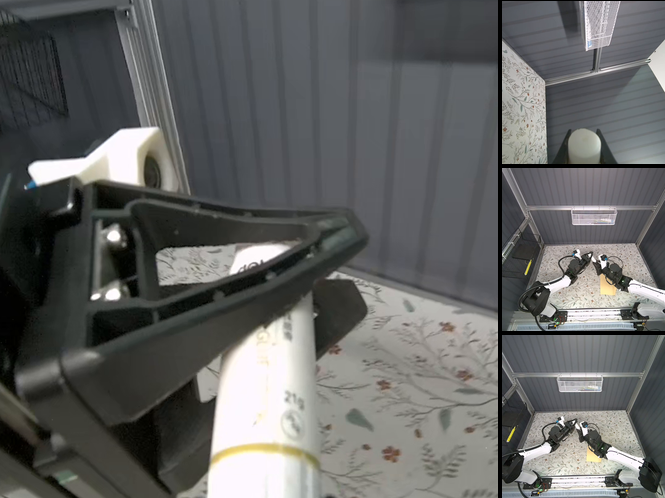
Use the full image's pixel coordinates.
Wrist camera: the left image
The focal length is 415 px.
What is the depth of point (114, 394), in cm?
8.6
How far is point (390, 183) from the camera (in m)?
0.569
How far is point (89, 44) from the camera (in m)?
0.649
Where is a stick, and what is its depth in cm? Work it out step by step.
Position in the image: (265, 408)
Opposite edges: (213, 429), (319, 432)
Span in the image = sqrt((319 - 213)**2 + (432 - 429)**2) = 106 px
Physical span ~ 2.3 cm
Depth = focal length * physical span / span in the image = 415 * 2.3 / 106 = 9.0 cm
